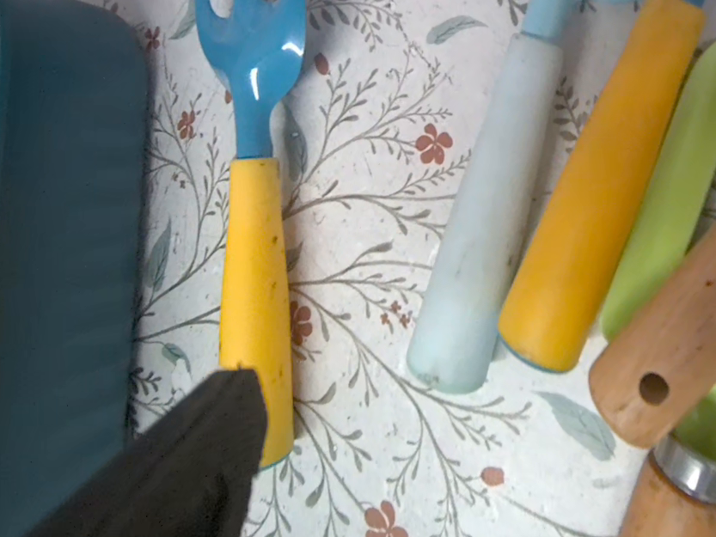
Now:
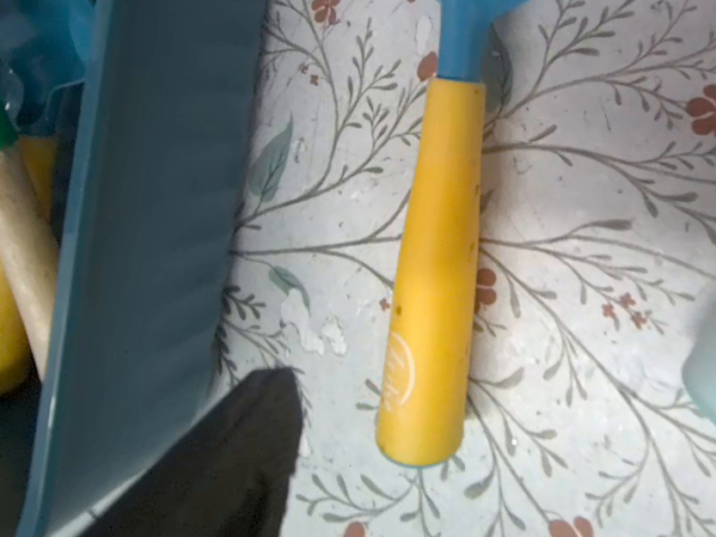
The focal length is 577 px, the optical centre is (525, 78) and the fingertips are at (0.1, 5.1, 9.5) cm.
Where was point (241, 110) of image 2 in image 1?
[129, 219]
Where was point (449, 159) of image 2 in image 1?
[246, 220]
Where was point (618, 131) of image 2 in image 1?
[376, 174]
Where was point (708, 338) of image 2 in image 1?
[424, 318]
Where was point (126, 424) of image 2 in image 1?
[31, 490]
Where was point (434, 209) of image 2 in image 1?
[239, 261]
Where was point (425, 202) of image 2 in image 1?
[233, 257]
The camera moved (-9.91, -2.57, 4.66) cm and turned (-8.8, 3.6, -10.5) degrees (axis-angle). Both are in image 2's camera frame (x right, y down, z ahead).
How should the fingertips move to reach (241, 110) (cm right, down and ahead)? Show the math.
Match in image 1: (129, 219)
Lens distortion: small
Corrected for the turn = (129, 219) rotated by (8.8, -3.6, 10.5) degrees = (69, 53)
Parallax in x = 69 - 241 = -172 px
Pixels from centre = 69 - 525 = -456 px
Depth = (focal length · move right - pixels from centre · move ahead) / parallax = (577 · (-9.91) - (-456) · 4.66) / (-172) = (-5718.07 - (-2124.96)) / (-172) = -3593.11 / (-172) = 20.9 cm
Right of the camera = (x - centre x) · depth / focal length = (241 - 525) · 20.9 / 577 = -10.3 cm
Down from the camera = (y - centre y) · depth / focal length = (110 - 78) · 20.9 / 577 = 1.2 cm
Offset = (right, down, depth) - fingertips = (-10.3, 1.2, 20.9) - (0.1, 5.1, 9.5) = (-10.4, -3.9, 11.4) cm
Would the fingertips close on that exact spot? no
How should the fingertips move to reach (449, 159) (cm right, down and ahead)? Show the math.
Match in image 1: (246, 220)
Lens distortion: small
Corrected for the turn = (246, 220) rotated by (8.8, -3.6, 10.5) degrees = (192, 76)
Parallax in x = 192 - 449 = -257 px
Pixels from centre = 192 - 525 = -333 px
Depth = (focal length · move right - pixels from centre · move ahead) / parallax = (577 · (-9.91) - (-333) · 4.66) / (-257) = (-5718.07 - (-1551.78)) / (-257) = -4166.29 / (-257) = 16.2 cm
Right of the camera ≈ -2.2 cm
Down from the camera ≈ 2.1 cm
Offset = (right, down, depth) - fingertips = (-2.2, 2.1, 16.2) - (0.1, 5.1, 9.5) = (-2.3, -3.0, 6.7) cm
Would the fingertips close on that exact spot? no
